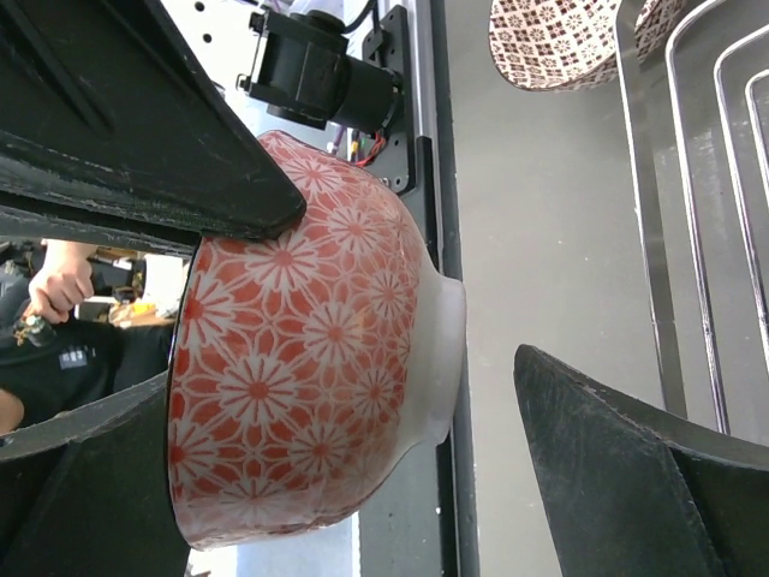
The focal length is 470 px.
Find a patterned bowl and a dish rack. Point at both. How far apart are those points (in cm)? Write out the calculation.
Patterned bowl: at (319, 349), depth: about 9.1 cm
Dish rack: at (743, 96), depth: about 23.2 cm
Gap in the image plane: about 22.0 cm
Depth gap = 23.2 - 9.1 = 14.1 cm
Distance = sqrt(gap in the image plane^2 + depth gap^2) = sqrt(22.0^2 + 14.1^2) = 26.1 cm
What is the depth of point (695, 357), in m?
0.24
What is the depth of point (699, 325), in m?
0.24
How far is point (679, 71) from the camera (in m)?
0.26
